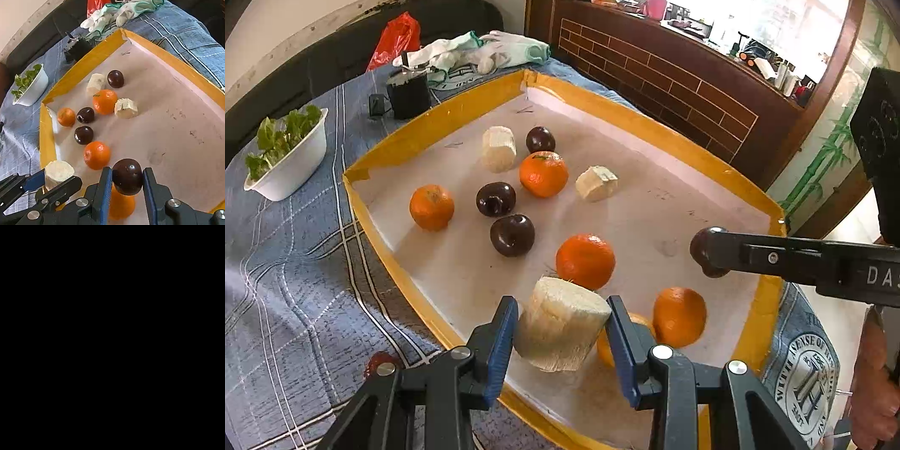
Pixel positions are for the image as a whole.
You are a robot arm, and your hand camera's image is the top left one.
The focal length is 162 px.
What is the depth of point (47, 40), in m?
1.29
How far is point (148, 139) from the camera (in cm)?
18.7
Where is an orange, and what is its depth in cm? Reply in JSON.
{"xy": [121, 206], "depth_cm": 13.9}
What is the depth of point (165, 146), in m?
0.17
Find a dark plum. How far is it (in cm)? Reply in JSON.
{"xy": [127, 176], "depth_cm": 11.4}
